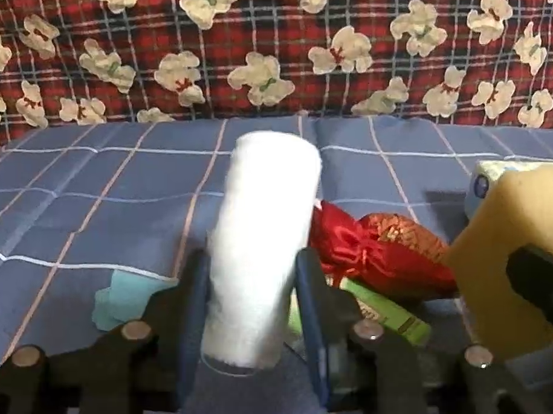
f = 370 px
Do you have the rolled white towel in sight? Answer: Yes.
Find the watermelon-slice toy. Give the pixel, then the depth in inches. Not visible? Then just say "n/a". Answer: n/a
